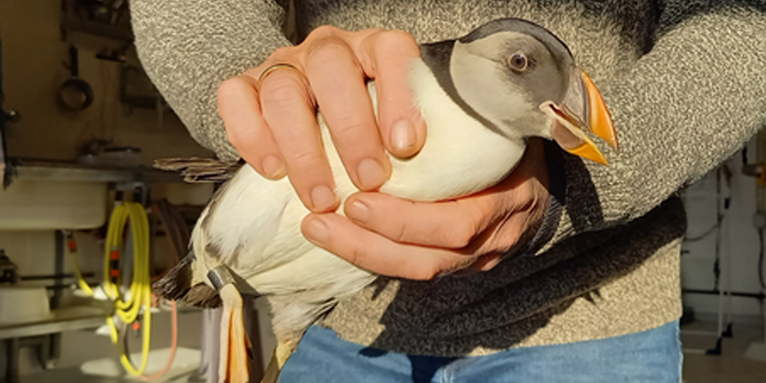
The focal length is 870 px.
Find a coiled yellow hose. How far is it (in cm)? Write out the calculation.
Location: (113, 277)
Edge pixels: (121, 202), (131, 374)
Size in the image = sqrt((131 - 121)^2 + (374 - 202)^2) = 172 px
Real size: about 48.0 cm
Distance from the camera = focal length * real size / size in the image = 870 * 48.0 / 172 = 242.8 cm
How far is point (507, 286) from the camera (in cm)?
87.8
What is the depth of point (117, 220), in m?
2.394
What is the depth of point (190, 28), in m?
0.846
